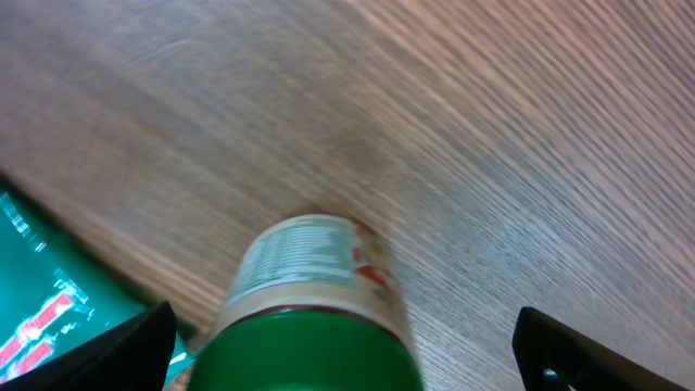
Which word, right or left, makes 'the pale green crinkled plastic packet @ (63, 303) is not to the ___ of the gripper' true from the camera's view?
Right
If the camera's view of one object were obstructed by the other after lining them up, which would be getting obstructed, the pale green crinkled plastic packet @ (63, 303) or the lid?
The pale green crinkled plastic packet
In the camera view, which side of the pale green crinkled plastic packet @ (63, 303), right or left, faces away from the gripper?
Left
